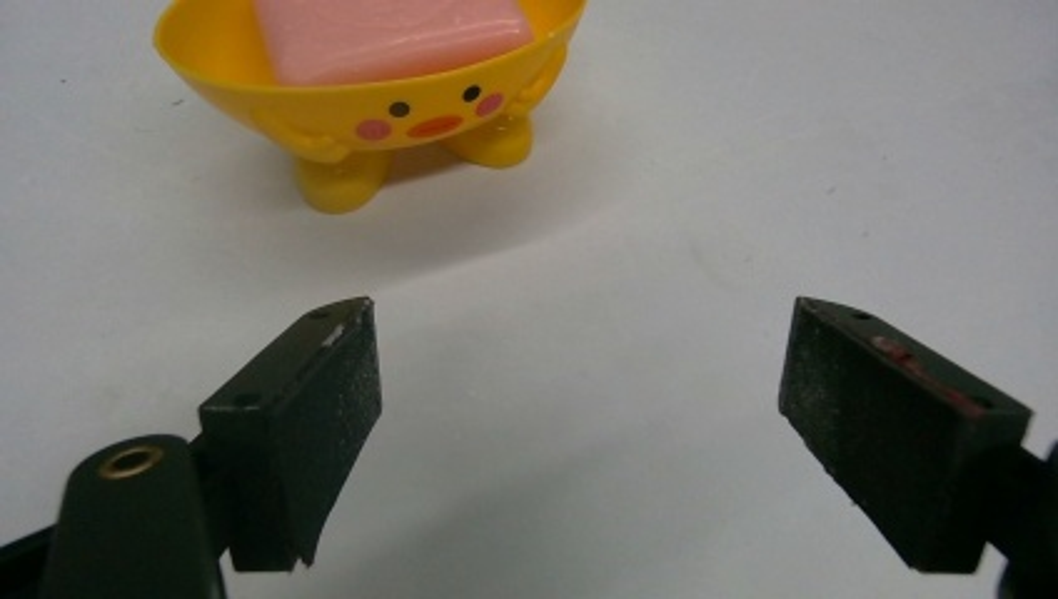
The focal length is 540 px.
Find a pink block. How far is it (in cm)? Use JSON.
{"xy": [385, 31], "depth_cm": 15.4}
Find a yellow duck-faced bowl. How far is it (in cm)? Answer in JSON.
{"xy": [375, 106], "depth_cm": 14.4}
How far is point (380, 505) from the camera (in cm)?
14.2
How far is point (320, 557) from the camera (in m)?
0.135
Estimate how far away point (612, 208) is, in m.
0.200
